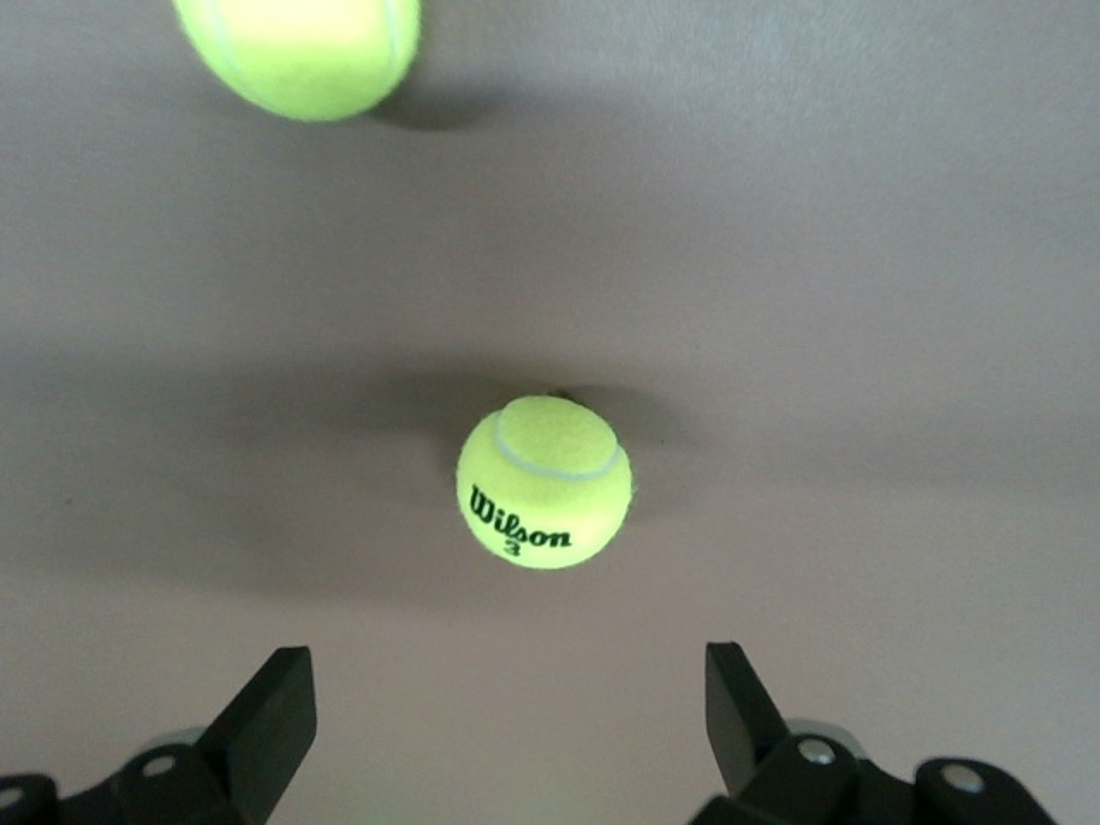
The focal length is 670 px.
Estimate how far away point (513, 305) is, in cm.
26.8
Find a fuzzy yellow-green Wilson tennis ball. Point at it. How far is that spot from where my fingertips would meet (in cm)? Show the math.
Where the fingertips would meet: pixel (510, 657), depth: about 16.4 cm
Fuzzy yellow-green Wilson tennis ball: pixel (299, 59), depth: about 18.0 cm
Forward = object depth - fingertip depth = 18.0 - 16.4 = 1.6 cm
Right of the fingertips: about -5.8 cm
Down from the fingertips: about -15.7 cm
Straight-line distance = sqrt(forward^2 + right^2 + down^2) = sqrt(1.6^2 + (-5.8)^2 + (-15.7)^2) = 16.8 cm
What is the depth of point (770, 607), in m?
0.333
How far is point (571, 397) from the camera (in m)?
0.286
